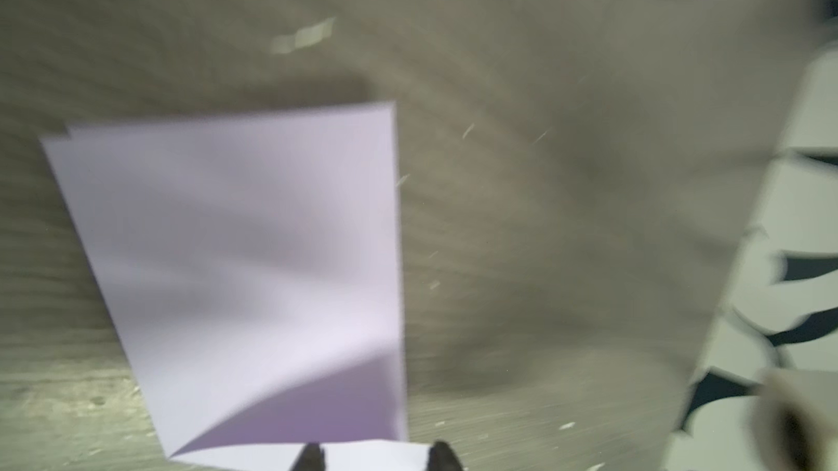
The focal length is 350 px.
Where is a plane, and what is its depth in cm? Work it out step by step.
Position in the image: (239, 270)
Endpoints: (114, 326), (402, 299)
Span in the image = sqrt((402 - 114)^2 + (326 - 299)^2) = 289 px
Actual span ≈ 10.8 cm
Distance from the camera = focal length * actual span / span in the image = 350 * 10.8 / 289 = 13.1 cm
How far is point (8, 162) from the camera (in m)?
0.085
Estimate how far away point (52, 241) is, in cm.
9.3
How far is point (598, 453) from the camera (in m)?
0.361
